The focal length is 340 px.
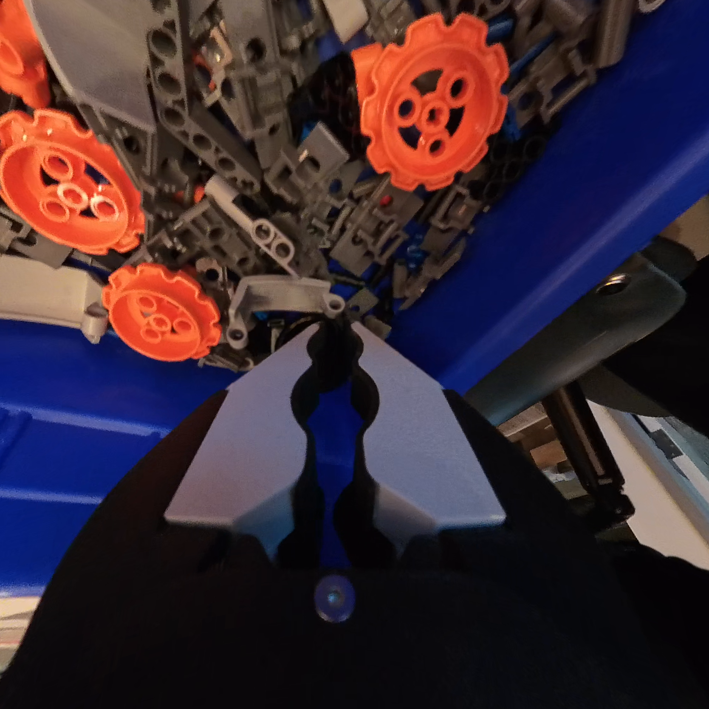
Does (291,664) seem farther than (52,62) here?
No

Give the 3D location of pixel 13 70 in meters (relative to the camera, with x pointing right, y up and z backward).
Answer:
(-0.078, 0.065, -0.075)

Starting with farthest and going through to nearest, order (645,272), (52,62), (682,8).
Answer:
(645,272) > (682,8) > (52,62)

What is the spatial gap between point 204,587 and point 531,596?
0.161 feet

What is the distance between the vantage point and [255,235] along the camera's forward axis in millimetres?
108

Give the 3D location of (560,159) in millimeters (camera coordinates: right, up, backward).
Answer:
(64, 61, -111)

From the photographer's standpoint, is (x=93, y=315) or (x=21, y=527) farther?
(x=93, y=315)

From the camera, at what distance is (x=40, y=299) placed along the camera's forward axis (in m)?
0.121

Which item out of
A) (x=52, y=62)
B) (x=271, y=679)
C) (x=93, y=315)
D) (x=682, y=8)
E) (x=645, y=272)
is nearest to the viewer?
(x=271, y=679)

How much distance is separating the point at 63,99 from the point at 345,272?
98mm

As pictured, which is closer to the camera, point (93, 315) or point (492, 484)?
point (492, 484)

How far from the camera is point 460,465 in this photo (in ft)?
0.244

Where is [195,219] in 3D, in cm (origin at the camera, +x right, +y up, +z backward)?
(-5.1, 4.3, -10.6)

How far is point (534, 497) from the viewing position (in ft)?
0.224

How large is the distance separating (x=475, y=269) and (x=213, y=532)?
0.118 metres

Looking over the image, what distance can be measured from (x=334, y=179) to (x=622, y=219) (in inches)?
3.25

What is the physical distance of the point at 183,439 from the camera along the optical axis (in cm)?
7.8

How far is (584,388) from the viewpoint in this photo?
41.8 cm

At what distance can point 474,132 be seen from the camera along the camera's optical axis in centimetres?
10.2

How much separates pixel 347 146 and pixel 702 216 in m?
0.157

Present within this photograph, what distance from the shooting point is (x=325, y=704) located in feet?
0.129

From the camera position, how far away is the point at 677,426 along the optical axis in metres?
1.729

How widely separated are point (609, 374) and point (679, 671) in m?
0.258
